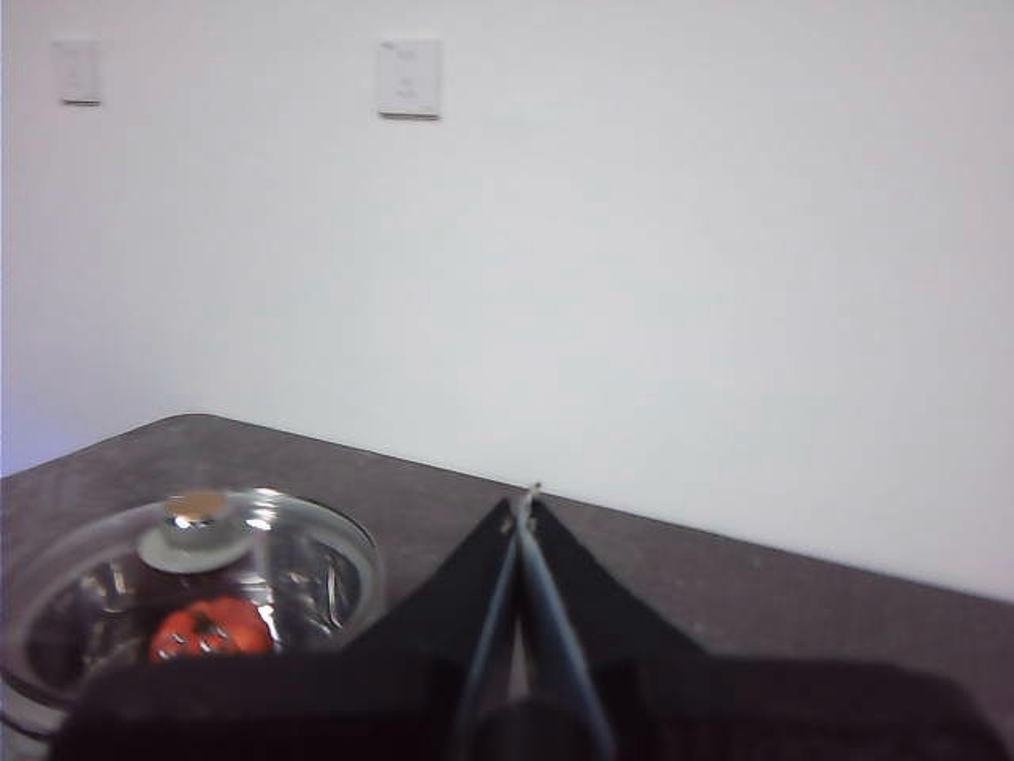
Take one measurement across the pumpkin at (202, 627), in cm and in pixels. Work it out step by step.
Actual size ~ 7.1 cm
Edges: (155, 632), (264, 622)
Size in the image = sqrt((264 - 155)**2 + (632 - 622)**2) = 109 px
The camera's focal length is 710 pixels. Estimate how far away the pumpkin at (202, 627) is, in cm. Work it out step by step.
Distance from the camera = focal length * actual size / size in the image = 710 * 7.1 / 109 = 46.2 cm
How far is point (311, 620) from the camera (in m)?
0.574
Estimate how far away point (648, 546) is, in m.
0.823
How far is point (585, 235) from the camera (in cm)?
82.3
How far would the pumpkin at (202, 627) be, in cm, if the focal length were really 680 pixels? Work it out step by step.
Distance from the camera = focal length * actual size / size in the image = 680 * 7.1 / 109 = 44.3 cm
